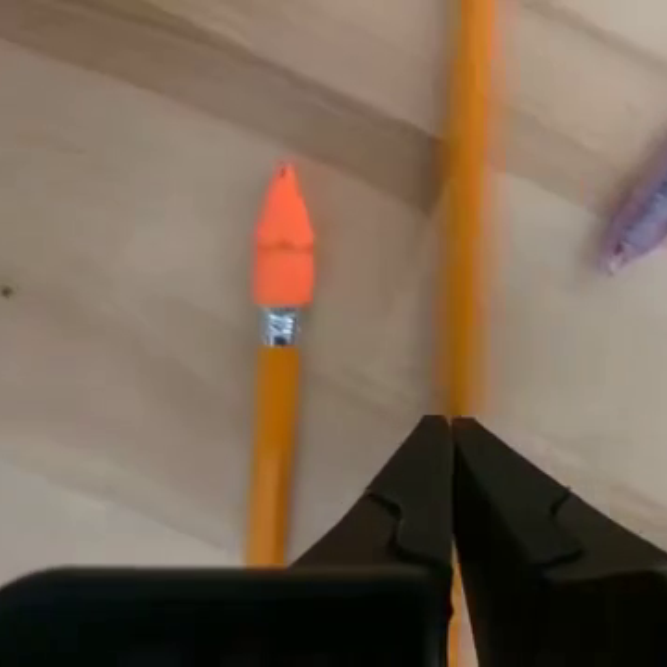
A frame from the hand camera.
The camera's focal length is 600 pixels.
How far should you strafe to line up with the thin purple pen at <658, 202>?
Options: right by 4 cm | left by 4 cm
right by 4 cm
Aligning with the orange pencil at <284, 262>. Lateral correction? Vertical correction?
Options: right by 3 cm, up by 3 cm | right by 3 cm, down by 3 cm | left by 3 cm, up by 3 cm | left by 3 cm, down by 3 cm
left by 3 cm, up by 3 cm
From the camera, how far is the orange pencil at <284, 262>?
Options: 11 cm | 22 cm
11 cm
